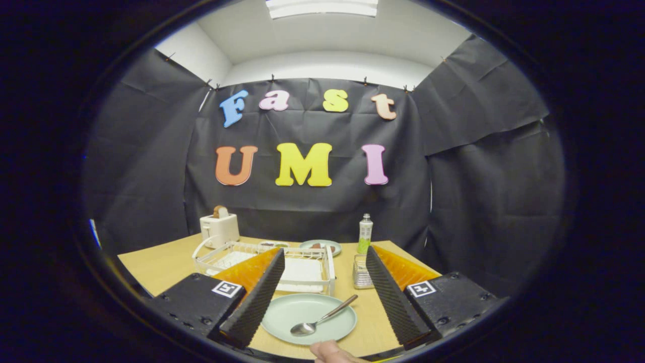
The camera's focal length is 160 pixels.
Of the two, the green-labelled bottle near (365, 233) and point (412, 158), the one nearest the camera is the green-labelled bottle near (365, 233).
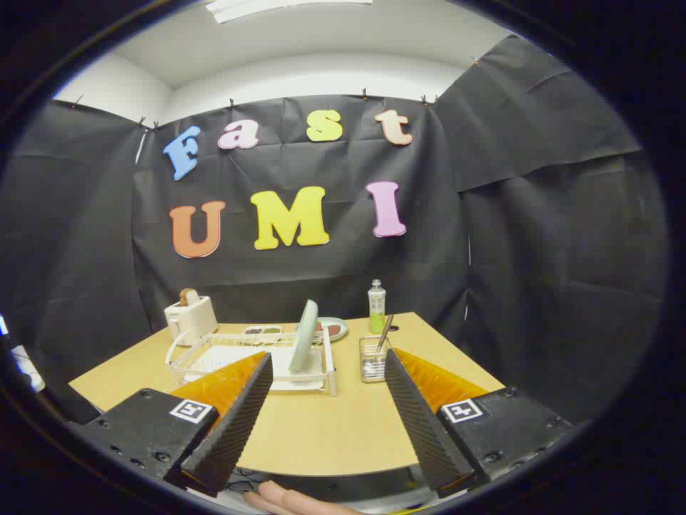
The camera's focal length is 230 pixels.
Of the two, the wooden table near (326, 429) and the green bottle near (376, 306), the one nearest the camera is the wooden table.
